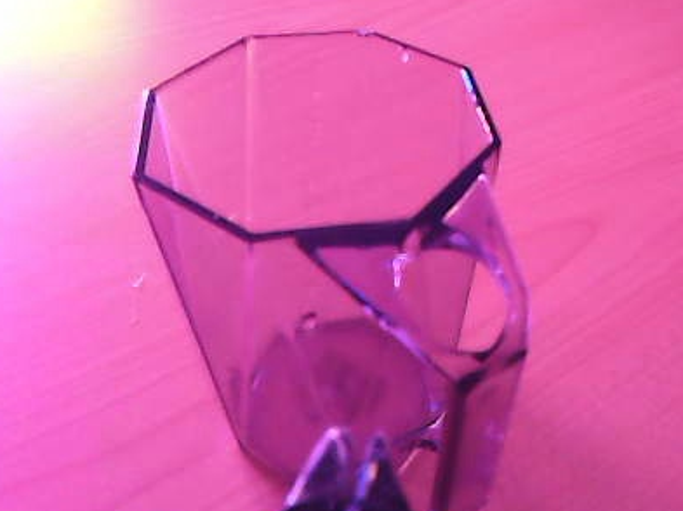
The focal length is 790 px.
Report fingertip-to-mug at column 336, row 235 range. (in cm) Digits only. -> 6
